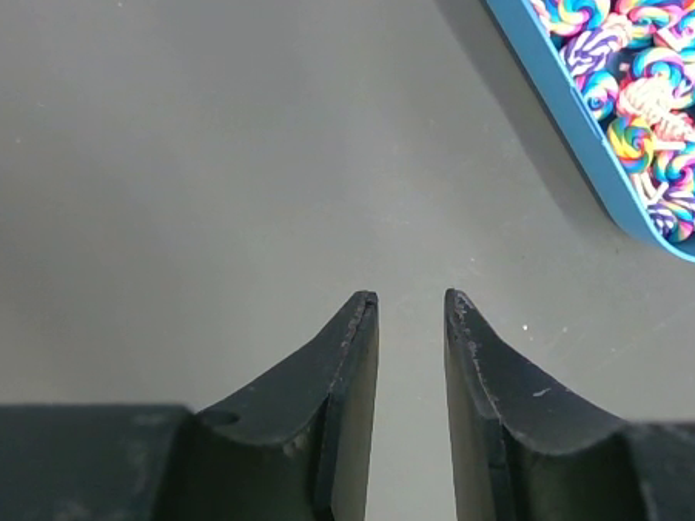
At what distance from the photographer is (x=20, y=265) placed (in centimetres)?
27.0

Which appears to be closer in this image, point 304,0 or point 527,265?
point 304,0

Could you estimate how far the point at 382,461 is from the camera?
304 millimetres

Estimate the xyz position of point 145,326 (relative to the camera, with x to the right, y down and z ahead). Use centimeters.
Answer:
(-8.9, 2.9, 28.0)

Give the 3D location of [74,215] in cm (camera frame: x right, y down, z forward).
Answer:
(-11.6, -2.0, 26.7)

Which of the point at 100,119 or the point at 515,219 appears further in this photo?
the point at 515,219

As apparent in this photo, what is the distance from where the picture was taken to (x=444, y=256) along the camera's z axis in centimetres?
28.4

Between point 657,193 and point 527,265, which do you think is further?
point 527,265

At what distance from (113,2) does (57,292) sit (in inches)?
4.93

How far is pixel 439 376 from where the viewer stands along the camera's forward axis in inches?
11.69

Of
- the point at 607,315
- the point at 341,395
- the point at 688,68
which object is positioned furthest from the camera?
the point at 607,315

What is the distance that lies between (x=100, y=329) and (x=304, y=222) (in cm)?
10.1

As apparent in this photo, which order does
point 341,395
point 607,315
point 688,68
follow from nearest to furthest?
point 341,395, point 688,68, point 607,315

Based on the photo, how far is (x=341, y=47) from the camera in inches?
10.24

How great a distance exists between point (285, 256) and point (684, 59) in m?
0.20

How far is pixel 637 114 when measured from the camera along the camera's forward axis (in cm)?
25.5

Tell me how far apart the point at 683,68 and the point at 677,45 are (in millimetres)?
11

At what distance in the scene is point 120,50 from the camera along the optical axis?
25.4 cm

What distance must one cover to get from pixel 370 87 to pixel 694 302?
20.1cm

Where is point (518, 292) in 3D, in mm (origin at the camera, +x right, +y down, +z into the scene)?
(84, 16, 291)

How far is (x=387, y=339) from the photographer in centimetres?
29.1

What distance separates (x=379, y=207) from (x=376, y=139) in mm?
31

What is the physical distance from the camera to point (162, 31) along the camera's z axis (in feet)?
0.83
